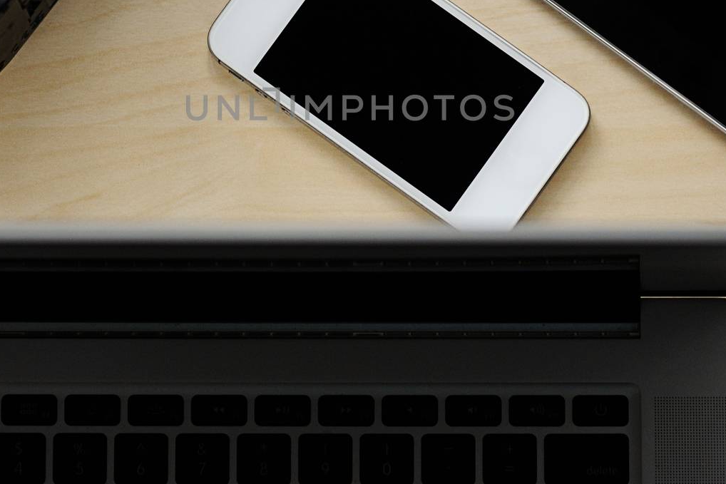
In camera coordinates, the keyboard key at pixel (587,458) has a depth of 490 mm.
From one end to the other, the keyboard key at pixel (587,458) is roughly 24 mm.
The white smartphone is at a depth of 547 mm.
